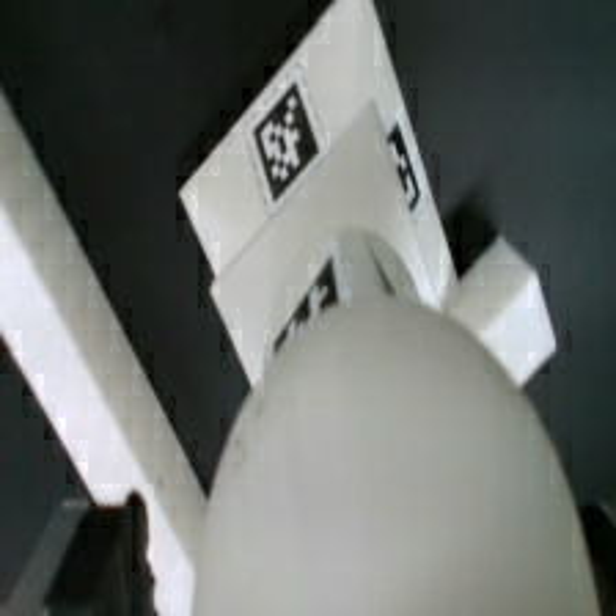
### Work out how far the point at (336, 78) is from the camera's viewpoint. (in centimetres)
16.3 centimetres.

### Guess how far the point at (229, 213) is from the lens. (in centimetres)
17.0 centimetres.

### What's the range from the camera to the point at (166, 226) in centimetres?
18.4 centimetres.

### What depth would a depth sensor at the camera report for the point at (199, 158) in centimetres?
18.0 centimetres.

